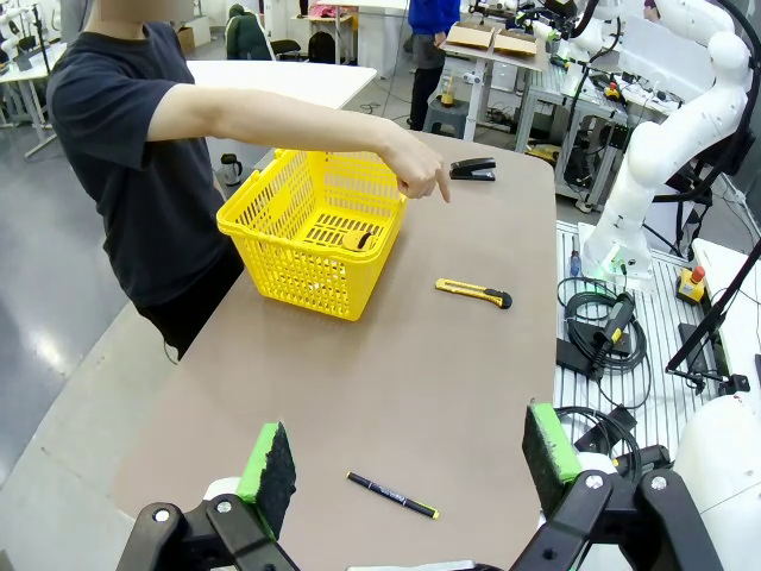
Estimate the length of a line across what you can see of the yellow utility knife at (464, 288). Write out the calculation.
Real size ≈ 14.6 cm
Edge pixels: (437, 280), (512, 303)
Apparent size = sqrt((512 - 437)^2 + (303 - 280)^2) = 78 px
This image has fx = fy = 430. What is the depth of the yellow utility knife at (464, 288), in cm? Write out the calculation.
Distance = focal length * real size / apparent size = 430 * 14.6 / 78 = 80.5 cm
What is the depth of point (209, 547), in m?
0.089
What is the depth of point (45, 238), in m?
2.243
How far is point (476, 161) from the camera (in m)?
1.040
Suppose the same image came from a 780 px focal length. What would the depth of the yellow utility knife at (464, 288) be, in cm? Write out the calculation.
Distance = focal length * real size / apparent size = 780 * 14.6 / 78 = 146.0 cm
